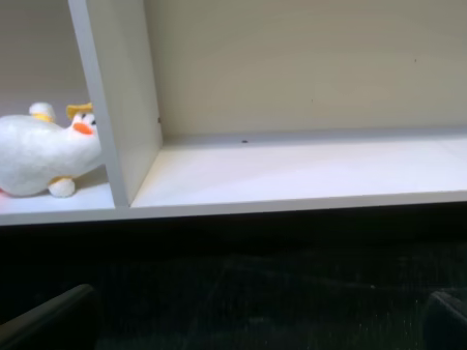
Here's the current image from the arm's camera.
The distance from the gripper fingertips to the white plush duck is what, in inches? 11.5 inches.
